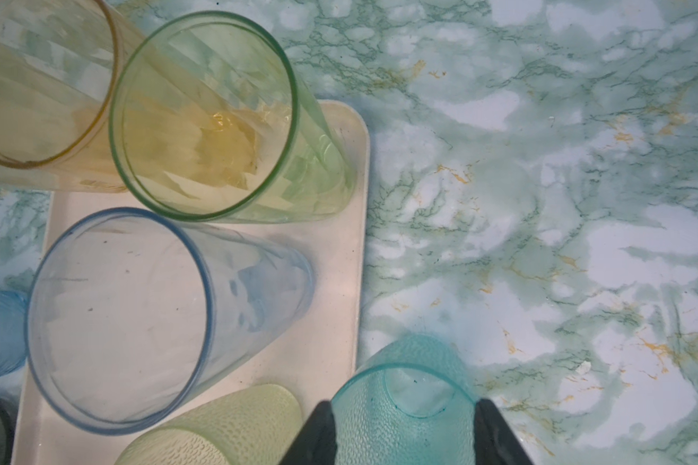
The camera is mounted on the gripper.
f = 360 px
> What two moves in the plane perpendicular to the gripper's axis would put the TCP in line with the tray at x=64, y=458? In centimetres, please. Positive means right and up.
[-26.7, -20.2]
